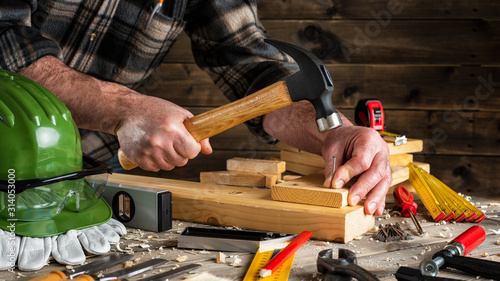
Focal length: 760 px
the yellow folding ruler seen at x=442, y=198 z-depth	122 centimeters
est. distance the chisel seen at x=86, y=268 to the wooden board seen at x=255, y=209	29 centimeters
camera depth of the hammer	113 centimeters
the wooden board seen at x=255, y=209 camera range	115 centimeters
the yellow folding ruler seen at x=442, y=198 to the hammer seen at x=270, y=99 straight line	33 centimeters
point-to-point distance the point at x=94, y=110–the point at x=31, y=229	25 centimeters
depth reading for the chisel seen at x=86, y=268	96 centimeters
